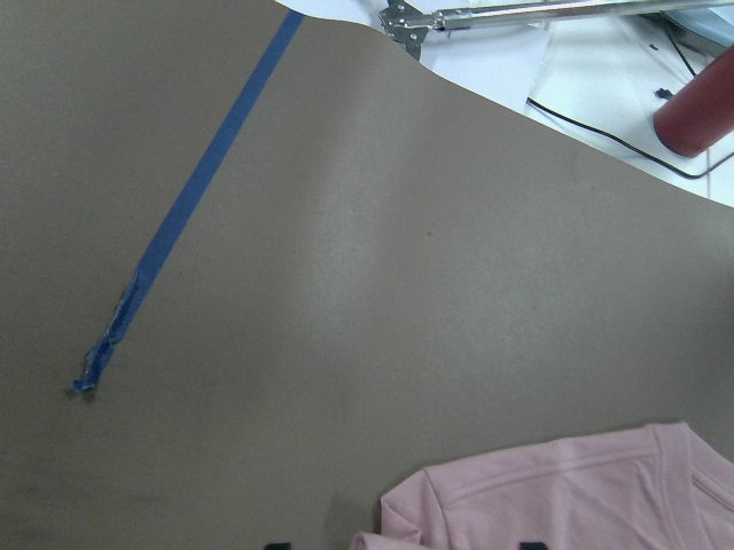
Input: Figure out whether the point at (52, 385) or the point at (78, 178) is nearer the camera. Answer in a sentence.
Output: Out of the point at (78, 178) and the point at (52, 385), closest to the camera is the point at (52, 385).
Input: How far back from the lens is the point at (69, 26)? Answer in a sentence.
Output: The estimated depth of the point at (69, 26) from the camera is 28.4 centimeters.
Input: how far away is the point at (284, 222) from the camera in this shot
Answer in a sentence.
Output: From the viewpoint of this photo, the point at (284, 222) is 27.3 centimeters away.
Input: Am I right that the point at (571, 494) is closer to the camera than the point at (309, 33), or not? Yes or no?
Output: Yes.
